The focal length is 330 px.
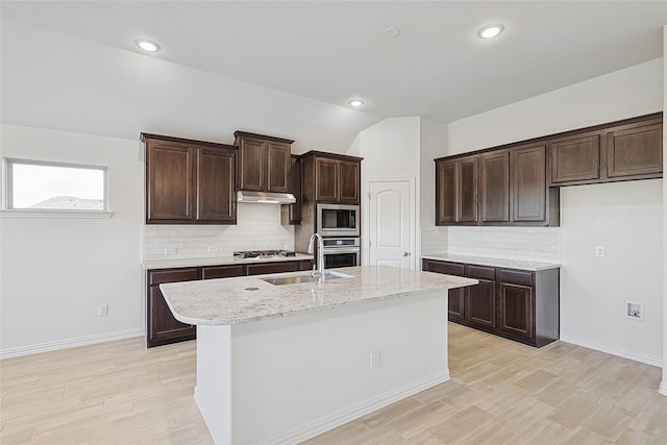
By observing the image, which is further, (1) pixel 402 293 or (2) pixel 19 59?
(2) pixel 19 59

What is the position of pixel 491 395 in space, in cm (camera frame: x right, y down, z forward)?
(128, 140, 269)

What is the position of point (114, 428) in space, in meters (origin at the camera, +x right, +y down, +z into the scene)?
(-1.51, 1.42, 2.29)

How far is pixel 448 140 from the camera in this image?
17.7 ft

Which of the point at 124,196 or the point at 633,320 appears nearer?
the point at 633,320

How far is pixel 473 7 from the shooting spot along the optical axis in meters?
2.45

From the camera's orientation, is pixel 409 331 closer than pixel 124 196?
Yes

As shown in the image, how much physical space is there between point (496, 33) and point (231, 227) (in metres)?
3.85

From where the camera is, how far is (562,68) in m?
3.44

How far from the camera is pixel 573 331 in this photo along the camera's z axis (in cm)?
388

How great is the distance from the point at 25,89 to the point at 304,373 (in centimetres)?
380

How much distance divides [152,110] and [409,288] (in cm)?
351

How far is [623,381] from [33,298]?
19.5 feet

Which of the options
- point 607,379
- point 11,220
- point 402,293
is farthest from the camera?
point 11,220

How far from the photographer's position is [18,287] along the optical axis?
141 inches

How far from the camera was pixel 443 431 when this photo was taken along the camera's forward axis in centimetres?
223

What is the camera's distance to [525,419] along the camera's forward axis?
2.36m

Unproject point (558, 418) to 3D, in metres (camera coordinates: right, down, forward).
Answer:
(1.61, 1.40, 2.37)

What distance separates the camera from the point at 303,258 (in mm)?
4723

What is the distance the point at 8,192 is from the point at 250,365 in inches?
141

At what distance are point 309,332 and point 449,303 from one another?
3.13m

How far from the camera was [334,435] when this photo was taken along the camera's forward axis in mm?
2207

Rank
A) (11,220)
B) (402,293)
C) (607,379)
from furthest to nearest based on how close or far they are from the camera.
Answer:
(11,220)
(607,379)
(402,293)
